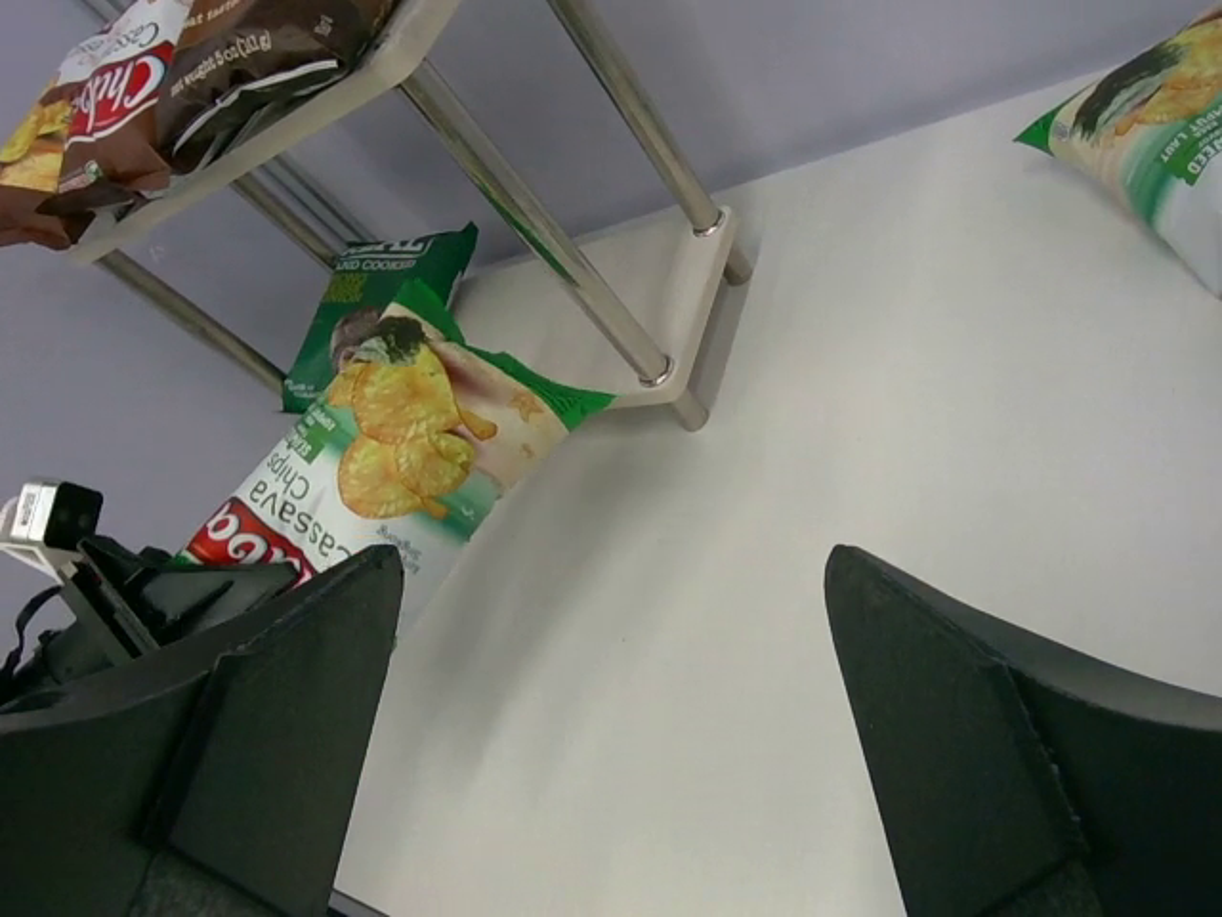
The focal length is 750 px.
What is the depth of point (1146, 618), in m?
0.363
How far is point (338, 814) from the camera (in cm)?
11.8
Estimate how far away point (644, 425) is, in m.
0.645
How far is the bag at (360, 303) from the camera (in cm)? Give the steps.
True span: about 22.6 cm
Edge pixels: (301, 347), (471, 224)
Apparent span = sqrt((471 - 301)^2 + (347 - 224)^2) = 210 px
Distance = focal length * true span / apparent span = 750 * 22.6 / 210 = 80.7 cm
